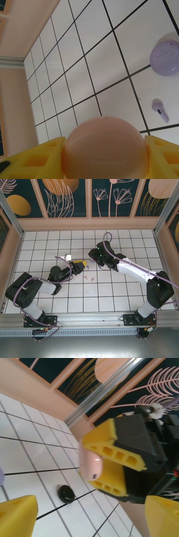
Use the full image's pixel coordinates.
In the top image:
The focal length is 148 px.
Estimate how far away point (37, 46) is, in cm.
55.3
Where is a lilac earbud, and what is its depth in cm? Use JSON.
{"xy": [160, 109], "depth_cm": 22.7}
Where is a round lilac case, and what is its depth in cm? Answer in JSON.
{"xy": [168, 57], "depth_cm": 19.9}
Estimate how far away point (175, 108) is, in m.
0.21
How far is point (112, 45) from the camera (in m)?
0.29
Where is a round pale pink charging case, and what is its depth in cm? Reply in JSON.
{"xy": [105, 149], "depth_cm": 7.9}
